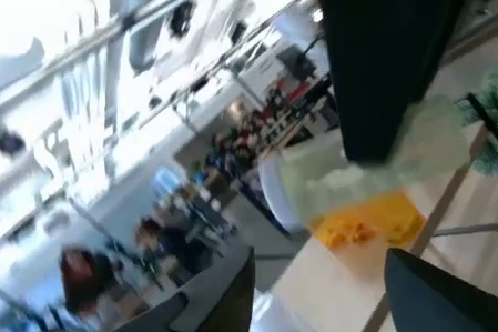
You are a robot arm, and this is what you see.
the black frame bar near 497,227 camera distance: 18.0 in.
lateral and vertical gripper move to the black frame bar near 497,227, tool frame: Right 9.8 in and down 5.1 in.
